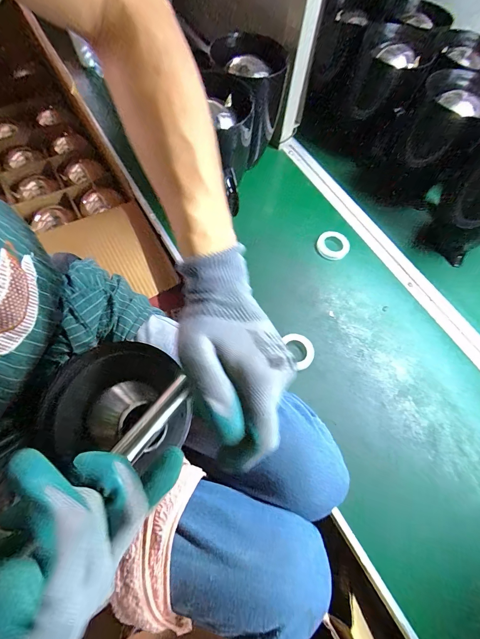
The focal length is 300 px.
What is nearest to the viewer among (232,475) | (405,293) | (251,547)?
(251,547)

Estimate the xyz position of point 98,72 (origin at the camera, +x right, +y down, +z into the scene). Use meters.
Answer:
(-0.355, -0.622, 0.760)

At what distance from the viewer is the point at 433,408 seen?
0.467m

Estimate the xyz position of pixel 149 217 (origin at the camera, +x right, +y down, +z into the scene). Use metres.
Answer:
(-0.179, -0.202, 0.598)

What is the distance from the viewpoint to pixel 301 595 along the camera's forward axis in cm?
25.1

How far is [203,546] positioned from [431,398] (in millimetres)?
400

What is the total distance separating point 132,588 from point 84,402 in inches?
6.22

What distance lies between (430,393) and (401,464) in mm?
121

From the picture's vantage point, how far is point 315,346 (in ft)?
1.620

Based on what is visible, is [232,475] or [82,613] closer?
[82,613]

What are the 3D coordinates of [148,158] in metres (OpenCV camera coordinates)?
(-0.075, -0.132, 0.248)

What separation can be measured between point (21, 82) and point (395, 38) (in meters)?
0.879

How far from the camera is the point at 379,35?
56.3 cm

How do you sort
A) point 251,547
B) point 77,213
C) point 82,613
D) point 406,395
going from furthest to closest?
1. point 77,213
2. point 406,395
3. point 251,547
4. point 82,613

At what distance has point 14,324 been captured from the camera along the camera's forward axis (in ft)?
0.769

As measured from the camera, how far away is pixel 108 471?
183mm

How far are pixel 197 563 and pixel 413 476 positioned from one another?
33.8 cm

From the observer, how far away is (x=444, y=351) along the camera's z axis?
1.696 ft

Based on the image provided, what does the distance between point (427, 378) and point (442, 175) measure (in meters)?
0.395

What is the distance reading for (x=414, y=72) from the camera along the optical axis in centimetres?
53.1

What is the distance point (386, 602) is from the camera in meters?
0.367

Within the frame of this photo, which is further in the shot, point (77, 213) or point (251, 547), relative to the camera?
point (77, 213)

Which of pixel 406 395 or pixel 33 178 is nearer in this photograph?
pixel 406 395
